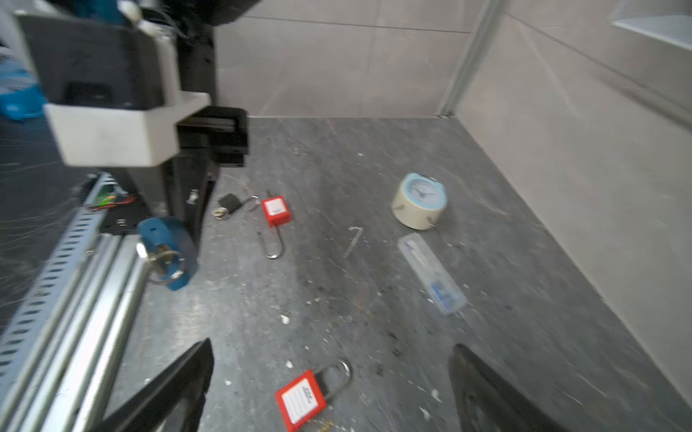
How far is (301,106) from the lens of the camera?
703mm

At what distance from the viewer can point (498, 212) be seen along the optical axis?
49.2 centimetres

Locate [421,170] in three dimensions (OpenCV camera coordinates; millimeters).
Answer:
(206, -96, 554)

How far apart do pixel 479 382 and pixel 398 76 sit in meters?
0.742

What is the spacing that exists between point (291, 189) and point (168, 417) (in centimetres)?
42.8

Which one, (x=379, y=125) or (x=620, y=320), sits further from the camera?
(x=379, y=125)

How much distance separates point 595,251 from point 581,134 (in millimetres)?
195

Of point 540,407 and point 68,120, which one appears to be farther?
point 68,120

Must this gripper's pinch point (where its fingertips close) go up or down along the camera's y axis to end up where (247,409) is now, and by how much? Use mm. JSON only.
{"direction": "down", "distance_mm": 154}

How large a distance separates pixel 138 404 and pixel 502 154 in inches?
28.55

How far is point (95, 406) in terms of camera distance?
26.4cm

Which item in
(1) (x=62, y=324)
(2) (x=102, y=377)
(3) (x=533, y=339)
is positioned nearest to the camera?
(2) (x=102, y=377)

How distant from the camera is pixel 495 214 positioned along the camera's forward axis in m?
0.489

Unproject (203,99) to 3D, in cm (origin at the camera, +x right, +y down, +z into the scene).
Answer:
(-8.1, -6.9, 15.6)

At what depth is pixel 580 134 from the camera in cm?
43.9

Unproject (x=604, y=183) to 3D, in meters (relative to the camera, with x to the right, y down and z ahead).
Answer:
(0.460, -0.050, 0.408)

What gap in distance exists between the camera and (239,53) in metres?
0.587

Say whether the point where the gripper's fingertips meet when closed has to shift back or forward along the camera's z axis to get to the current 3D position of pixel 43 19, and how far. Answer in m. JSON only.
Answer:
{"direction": "back", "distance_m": 0.021}

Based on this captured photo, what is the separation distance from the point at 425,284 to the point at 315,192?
0.253 metres

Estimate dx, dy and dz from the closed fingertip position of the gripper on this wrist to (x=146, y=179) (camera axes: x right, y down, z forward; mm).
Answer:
(-118, -72, 65)

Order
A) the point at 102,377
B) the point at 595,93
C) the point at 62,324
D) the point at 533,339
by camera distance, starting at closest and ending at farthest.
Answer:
the point at 102,377, the point at 62,324, the point at 533,339, the point at 595,93

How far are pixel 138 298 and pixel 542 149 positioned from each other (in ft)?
2.485

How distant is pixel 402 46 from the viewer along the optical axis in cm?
62.7

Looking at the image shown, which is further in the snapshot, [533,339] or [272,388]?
[533,339]

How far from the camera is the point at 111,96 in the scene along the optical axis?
8.5 cm

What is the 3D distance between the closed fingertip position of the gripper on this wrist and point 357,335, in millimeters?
259

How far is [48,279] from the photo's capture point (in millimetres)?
334
